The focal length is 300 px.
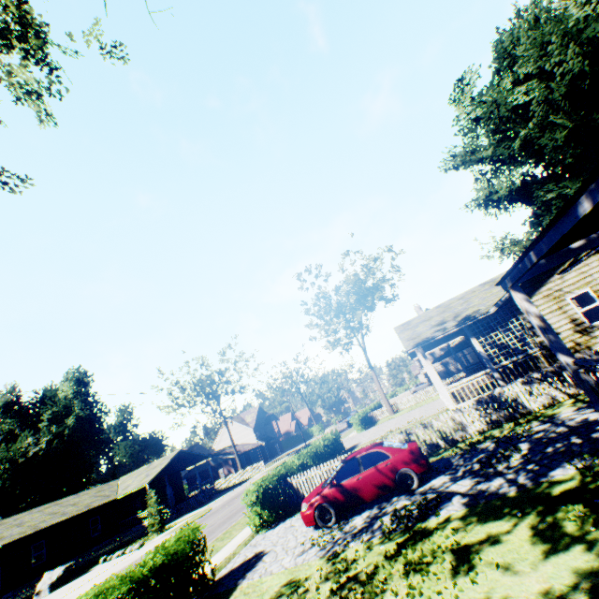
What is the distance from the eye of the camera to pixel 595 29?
26484 mm

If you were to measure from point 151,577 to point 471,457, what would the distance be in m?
10.4

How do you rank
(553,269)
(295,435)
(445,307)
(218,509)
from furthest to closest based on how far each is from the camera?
(295,435) > (218,509) > (445,307) > (553,269)

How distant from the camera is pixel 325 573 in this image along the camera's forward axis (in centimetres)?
726

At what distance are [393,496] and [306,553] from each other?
11.1ft

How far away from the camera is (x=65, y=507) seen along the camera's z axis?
30312 mm

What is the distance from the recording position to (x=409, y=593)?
5.15 metres

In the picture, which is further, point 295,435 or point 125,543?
point 295,435

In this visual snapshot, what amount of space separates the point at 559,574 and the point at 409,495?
5848mm

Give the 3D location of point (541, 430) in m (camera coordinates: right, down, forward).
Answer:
(8.09, 4.40, 10.02)

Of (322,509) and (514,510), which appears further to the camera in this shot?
(322,509)

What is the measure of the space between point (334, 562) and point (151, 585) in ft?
15.8

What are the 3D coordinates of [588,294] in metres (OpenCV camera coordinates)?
(24.79, -0.44, 25.72)

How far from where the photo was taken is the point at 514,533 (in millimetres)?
5613

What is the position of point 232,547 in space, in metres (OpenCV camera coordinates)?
(-2.76, 10.24, 12.34)

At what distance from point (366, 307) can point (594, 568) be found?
135ft

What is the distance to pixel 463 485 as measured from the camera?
28.2 feet

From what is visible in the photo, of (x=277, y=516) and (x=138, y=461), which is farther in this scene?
(x=138, y=461)

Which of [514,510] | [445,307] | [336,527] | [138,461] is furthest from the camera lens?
[138,461]

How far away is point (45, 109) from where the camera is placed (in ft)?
40.8

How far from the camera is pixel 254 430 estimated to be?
63031 mm

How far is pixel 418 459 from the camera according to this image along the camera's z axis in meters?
10.1

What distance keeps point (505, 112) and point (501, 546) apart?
4657 cm
